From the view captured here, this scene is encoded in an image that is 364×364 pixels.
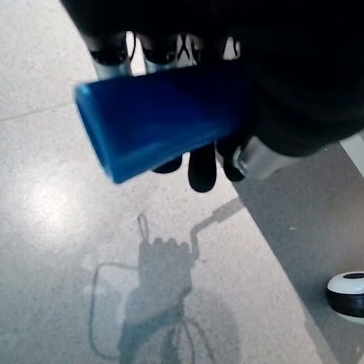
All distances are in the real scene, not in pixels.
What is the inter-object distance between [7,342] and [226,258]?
0.952 feet

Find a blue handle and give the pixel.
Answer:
(156, 125)

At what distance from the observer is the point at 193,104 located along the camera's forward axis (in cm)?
9.1

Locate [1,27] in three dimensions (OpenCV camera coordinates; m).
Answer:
(-0.295, -0.252, 0.416)

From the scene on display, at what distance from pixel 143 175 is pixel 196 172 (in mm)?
261

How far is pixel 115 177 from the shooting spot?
3.48 inches

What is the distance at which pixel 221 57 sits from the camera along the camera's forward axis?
0.120m

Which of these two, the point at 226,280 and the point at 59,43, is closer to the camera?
the point at 226,280

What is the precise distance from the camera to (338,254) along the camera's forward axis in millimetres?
430

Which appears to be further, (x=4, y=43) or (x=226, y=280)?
(x=4, y=43)

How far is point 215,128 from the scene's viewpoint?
9.3cm

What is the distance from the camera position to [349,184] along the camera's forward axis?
1.673ft

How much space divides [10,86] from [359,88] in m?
0.460

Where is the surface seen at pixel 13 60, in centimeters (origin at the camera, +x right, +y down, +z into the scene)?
(-26.4, -19.0, 40.0)

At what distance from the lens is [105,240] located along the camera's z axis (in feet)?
1.092

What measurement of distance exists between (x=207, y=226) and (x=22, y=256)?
0.252m

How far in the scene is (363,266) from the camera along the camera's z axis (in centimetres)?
43.6

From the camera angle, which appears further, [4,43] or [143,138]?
[4,43]
